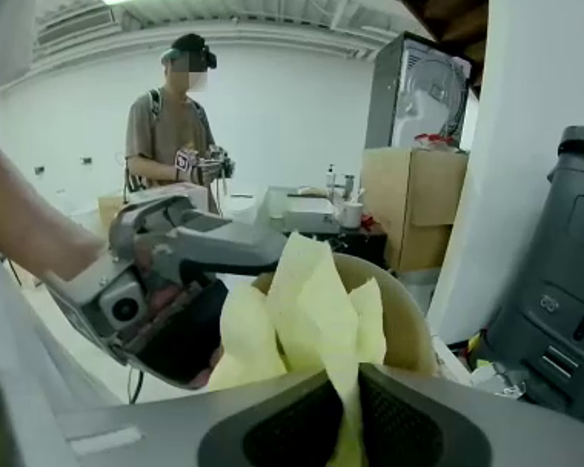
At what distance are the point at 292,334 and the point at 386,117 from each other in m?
1.710

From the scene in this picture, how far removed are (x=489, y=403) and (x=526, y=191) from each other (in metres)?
0.950

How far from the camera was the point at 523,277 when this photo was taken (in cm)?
47.3

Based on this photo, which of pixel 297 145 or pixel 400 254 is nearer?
pixel 400 254

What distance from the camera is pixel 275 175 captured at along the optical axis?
10.116 ft

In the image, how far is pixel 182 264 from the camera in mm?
160

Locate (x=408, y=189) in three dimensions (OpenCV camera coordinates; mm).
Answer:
(379, -154, 702)

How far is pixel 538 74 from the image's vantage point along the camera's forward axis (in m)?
0.420

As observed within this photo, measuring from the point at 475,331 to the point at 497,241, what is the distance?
0.466 metres

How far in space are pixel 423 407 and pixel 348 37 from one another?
338.7 centimetres

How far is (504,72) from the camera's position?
17.24 inches

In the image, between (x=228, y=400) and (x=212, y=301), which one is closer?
(x=228, y=400)

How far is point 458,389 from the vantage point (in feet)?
0.191

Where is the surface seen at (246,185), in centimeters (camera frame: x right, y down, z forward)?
(-60.3, -63.2, 311.1)

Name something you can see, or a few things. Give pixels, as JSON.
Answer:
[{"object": "cloth", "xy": [301, 311]}]

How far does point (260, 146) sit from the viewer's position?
116.94 inches

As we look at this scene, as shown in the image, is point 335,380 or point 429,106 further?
point 429,106

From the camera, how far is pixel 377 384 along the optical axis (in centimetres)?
7.6
